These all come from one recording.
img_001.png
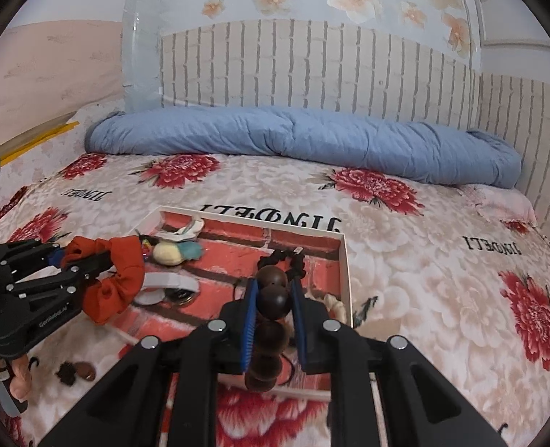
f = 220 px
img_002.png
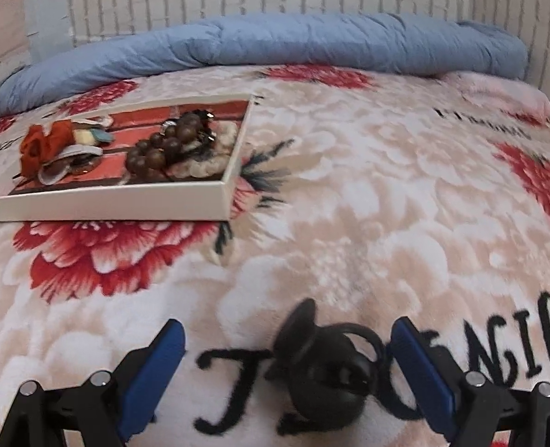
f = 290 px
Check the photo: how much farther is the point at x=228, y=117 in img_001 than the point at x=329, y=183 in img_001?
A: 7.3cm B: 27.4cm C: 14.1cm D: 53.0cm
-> C
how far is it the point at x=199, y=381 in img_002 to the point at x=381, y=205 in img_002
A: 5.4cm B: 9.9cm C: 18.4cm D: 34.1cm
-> C
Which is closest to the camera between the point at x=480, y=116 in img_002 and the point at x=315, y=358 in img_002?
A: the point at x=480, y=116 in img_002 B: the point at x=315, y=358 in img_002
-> B
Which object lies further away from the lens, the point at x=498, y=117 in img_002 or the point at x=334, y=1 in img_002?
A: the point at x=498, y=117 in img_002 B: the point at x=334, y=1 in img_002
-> B
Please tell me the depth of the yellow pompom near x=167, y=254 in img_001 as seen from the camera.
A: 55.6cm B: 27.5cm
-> B
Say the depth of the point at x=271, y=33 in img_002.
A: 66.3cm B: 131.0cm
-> A
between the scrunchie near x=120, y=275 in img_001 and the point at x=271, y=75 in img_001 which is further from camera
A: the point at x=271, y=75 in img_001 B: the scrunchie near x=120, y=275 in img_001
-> A
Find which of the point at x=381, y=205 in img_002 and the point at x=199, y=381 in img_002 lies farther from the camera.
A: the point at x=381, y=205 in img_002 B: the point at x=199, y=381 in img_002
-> A
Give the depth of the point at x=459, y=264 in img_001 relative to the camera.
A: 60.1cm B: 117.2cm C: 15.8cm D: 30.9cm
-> D
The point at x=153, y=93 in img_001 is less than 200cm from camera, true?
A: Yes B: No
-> A
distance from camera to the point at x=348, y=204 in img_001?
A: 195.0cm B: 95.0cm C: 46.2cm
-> C
